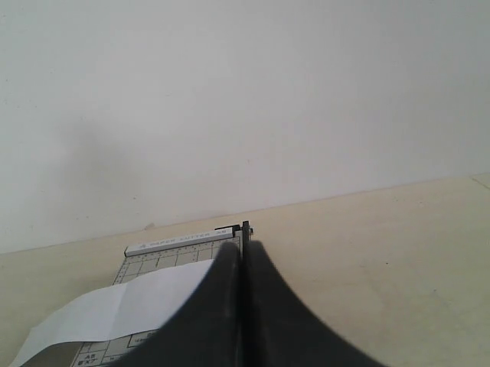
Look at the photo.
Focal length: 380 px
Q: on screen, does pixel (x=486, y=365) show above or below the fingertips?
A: Below
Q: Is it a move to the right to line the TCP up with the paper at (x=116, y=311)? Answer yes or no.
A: No
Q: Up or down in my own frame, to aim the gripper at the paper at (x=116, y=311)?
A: Down
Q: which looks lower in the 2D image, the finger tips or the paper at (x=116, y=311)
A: The paper at (x=116, y=311)
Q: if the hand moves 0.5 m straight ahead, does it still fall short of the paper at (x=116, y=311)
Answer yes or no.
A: No
